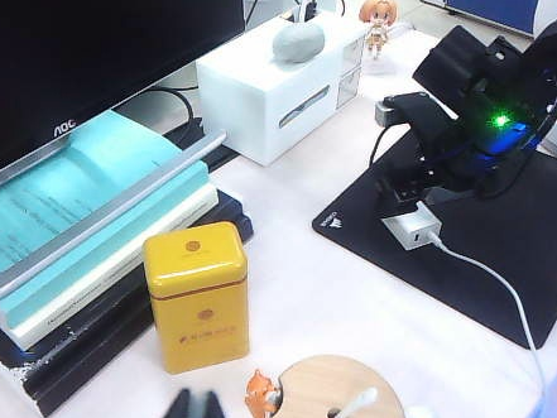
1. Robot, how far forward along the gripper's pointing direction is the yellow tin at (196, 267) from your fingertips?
31 cm
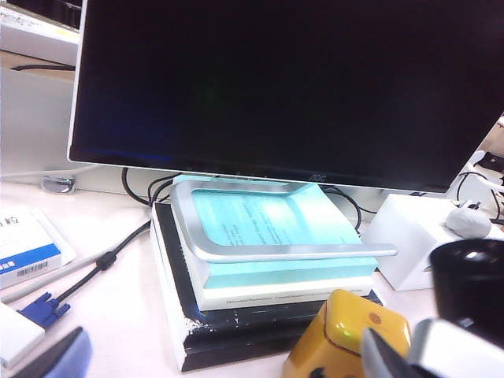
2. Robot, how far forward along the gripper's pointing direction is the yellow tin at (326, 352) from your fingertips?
16 cm
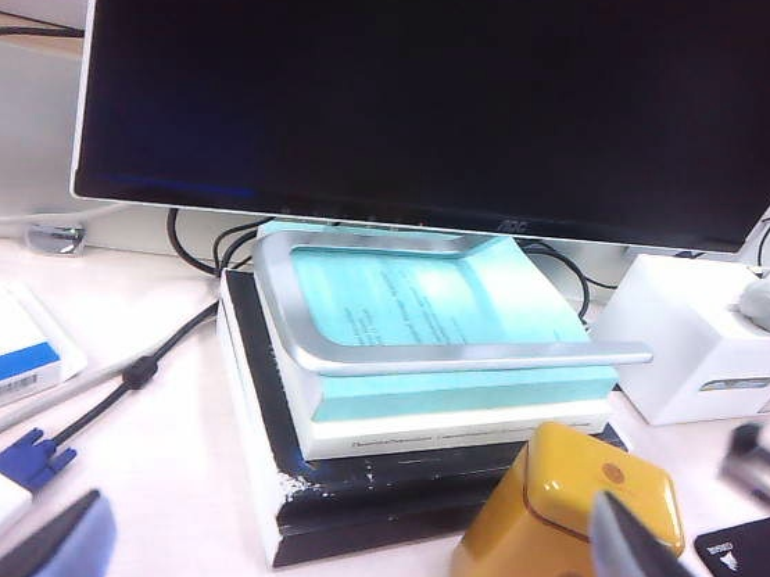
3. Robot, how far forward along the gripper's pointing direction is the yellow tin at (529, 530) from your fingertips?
16 cm
